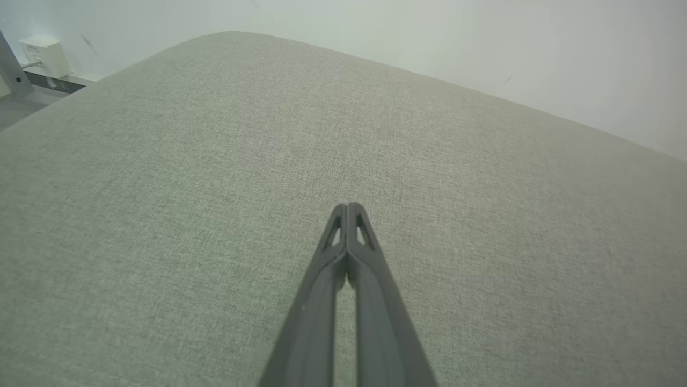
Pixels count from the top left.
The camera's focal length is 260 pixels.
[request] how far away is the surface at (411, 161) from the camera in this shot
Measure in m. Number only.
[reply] 0.224
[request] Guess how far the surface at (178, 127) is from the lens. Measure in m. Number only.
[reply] 0.208
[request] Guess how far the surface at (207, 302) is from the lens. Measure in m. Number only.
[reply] 0.137
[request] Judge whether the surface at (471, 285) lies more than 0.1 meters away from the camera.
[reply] Yes
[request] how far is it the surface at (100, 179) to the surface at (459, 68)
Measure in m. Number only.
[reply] 0.648
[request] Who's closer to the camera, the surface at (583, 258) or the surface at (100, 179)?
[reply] surface at (100, 179)
